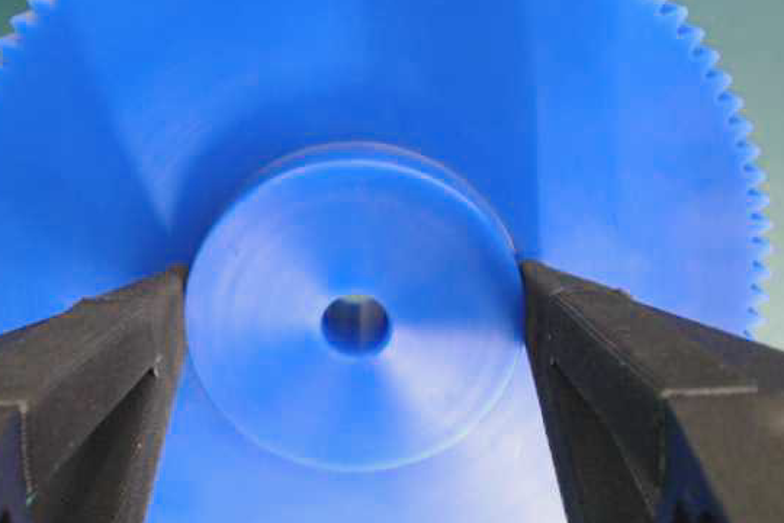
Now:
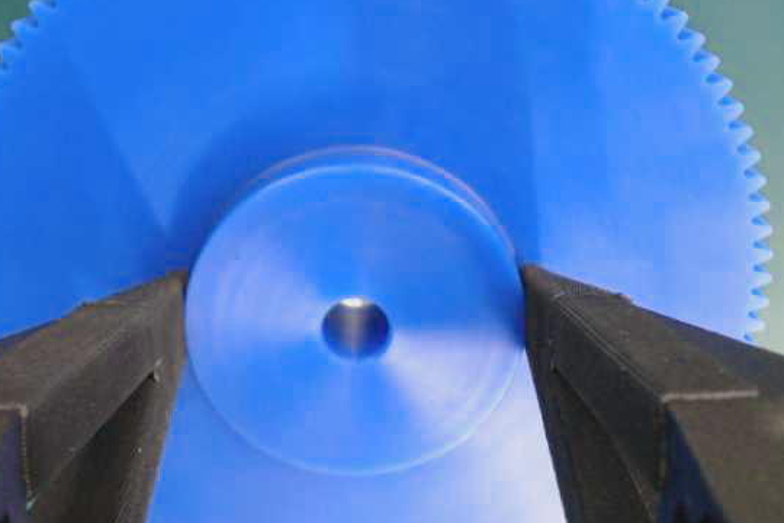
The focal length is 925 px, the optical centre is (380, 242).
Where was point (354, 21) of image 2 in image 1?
out of view
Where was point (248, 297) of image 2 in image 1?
moved
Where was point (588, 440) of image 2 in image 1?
on the gripper
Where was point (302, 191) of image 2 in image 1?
moved
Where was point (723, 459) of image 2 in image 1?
on the gripper
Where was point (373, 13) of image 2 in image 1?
out of view
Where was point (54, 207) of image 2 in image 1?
out of view
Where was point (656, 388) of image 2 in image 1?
on the gripper
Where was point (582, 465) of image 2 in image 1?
on the gripper
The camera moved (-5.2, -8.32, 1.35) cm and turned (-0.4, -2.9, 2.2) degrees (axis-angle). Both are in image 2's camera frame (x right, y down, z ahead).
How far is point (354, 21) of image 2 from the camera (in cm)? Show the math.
Same point in image 1: out of view, so can't triangulate
Depth by eye ≈ 17.5 cm
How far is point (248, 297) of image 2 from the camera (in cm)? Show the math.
Same point in image 1: it moved, so can't triangulate
Depth by eye ≈ 17.4 cm
